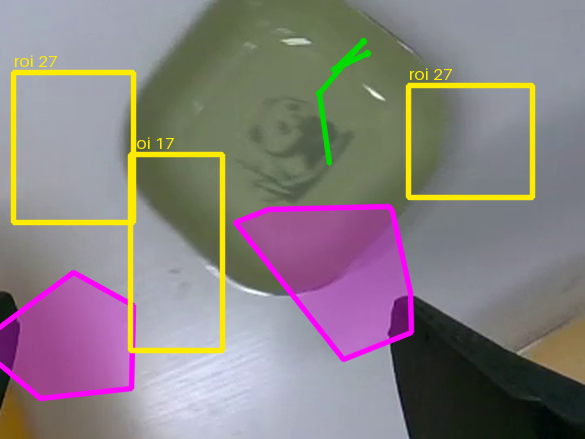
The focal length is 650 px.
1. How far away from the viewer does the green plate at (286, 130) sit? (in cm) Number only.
35.7
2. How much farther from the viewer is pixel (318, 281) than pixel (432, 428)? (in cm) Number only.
22.4
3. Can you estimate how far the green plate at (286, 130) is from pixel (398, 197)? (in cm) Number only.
6.9
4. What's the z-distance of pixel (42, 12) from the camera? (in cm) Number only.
38.5
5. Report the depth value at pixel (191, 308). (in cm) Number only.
35.7
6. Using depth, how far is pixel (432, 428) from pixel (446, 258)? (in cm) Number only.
22.9
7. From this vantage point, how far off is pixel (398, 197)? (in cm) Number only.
34.6
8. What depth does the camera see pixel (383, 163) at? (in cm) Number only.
34.7
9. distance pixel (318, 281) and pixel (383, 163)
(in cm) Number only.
7.0
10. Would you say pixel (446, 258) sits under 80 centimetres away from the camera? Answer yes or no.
yes
